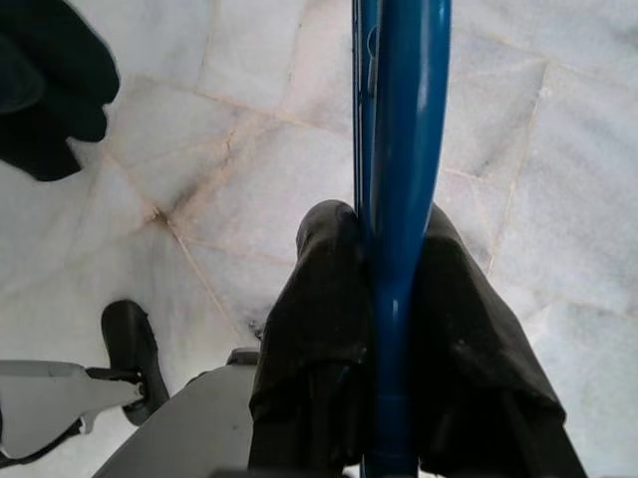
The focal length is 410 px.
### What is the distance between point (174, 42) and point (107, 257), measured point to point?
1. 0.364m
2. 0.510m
1

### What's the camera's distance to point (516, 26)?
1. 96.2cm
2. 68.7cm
2

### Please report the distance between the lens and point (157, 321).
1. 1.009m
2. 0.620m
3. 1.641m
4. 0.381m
2

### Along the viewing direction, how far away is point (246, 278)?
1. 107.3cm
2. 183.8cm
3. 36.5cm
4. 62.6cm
4

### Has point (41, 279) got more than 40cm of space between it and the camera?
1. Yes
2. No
1

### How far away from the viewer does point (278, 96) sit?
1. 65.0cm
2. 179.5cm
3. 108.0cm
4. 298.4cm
1

